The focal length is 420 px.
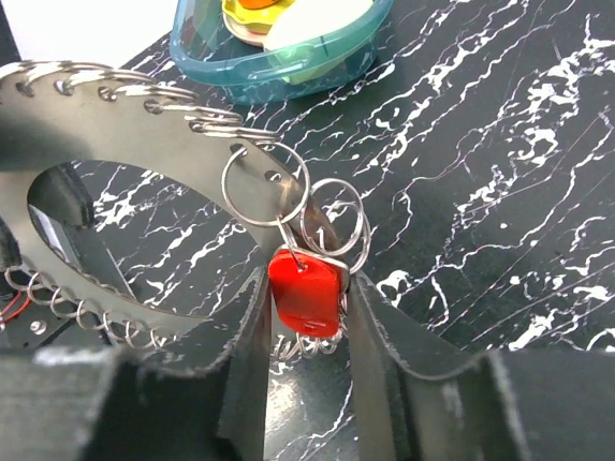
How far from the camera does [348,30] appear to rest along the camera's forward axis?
0.39m

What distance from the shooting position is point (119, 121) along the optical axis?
10.5cm

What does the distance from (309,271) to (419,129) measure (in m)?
0.33

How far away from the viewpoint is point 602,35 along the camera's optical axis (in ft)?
1.34

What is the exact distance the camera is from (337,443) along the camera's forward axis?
302 mm

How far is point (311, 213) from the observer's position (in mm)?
128

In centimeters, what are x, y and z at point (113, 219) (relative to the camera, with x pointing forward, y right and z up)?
(47.5, -21.9, 1.3)

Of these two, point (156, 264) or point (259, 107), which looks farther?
point (259, 107)

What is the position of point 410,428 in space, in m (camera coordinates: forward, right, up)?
(0.056, 0.014, -0.026)

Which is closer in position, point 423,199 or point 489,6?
point 423,199

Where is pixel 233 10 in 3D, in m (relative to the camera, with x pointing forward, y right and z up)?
(0.568, -0.101, 0.301)

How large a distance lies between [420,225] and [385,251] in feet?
0.12

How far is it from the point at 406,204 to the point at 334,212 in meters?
0.07

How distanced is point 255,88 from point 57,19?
13.11 inches

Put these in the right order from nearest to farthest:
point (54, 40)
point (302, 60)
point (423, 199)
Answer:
point (423, 199)
point (302, 60)
point (54, 40)

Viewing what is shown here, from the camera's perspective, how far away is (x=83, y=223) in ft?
0.45

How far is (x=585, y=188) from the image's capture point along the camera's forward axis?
34.0 cm

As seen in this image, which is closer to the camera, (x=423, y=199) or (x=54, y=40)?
(x=423, y=199)

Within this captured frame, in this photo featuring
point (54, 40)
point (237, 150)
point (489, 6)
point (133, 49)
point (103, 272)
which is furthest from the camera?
point (133, 49)

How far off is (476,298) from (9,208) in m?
0.30

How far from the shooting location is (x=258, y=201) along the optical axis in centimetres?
11.6

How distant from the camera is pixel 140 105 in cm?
10.2

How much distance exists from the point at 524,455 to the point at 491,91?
1.470ft
